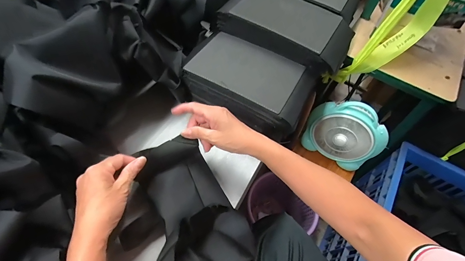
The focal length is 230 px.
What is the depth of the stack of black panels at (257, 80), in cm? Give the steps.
Endpoints: (187, 57), (301, 114)
Actual size ≈ 28.3 cm
Size in pixels = √((301 − 187)² + (114 − 57)²) = 127 px
Distance from the camera = focal length × actual size / size in pixels = 230 × 28.3 / 127 = 51.3 cm
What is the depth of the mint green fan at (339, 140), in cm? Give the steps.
Endpoints: (301, 137), (389, 137)
Actual size ≈ 29.4 cm
Size in pixels = 389 − 301 = 88 px
Distance from the camera = focal length × actual size / size in pixels = 230 × 29.4 / 88 = 76.8 cm
